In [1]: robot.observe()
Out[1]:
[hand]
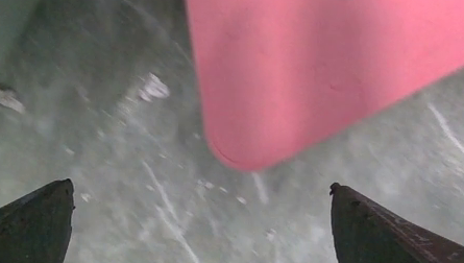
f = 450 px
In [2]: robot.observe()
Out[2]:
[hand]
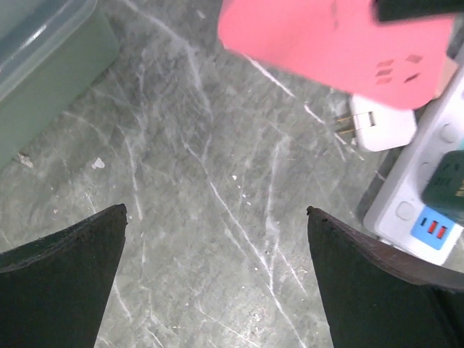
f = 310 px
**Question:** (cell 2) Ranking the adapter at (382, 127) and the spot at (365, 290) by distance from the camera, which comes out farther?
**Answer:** the adapter at (382, 127)

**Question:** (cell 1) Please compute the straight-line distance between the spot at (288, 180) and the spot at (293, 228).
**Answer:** 2.3 cm

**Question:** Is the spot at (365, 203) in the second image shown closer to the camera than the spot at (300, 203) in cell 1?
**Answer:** no

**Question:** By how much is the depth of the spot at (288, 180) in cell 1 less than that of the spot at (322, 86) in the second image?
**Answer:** 12.3 cm

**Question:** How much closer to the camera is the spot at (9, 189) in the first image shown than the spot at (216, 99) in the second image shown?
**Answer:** 9.6 cm

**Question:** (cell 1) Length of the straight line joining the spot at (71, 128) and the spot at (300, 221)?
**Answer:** 11.3 cm

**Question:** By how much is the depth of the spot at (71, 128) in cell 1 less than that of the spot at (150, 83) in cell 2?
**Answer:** 10.5 cm

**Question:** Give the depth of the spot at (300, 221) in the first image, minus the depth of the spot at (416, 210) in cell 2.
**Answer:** -9.4 cm

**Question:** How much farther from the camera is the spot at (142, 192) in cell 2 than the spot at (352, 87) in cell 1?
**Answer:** 17.3 cm

